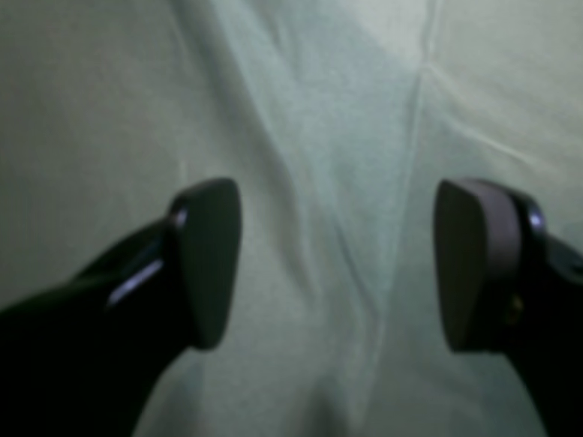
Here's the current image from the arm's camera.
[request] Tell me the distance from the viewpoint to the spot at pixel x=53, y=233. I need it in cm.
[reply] 20.5 cm.
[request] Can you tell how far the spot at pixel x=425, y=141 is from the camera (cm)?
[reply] 22.2 cm.
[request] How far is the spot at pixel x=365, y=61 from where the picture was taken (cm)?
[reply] 23.2 cm.
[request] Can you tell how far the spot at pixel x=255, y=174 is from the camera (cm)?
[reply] 21.5 cm.
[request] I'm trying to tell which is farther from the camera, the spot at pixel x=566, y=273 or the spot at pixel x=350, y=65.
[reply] The spot at pixel x=350, y=65.
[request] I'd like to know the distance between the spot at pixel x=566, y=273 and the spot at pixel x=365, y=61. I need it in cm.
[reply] 19.1 cm.
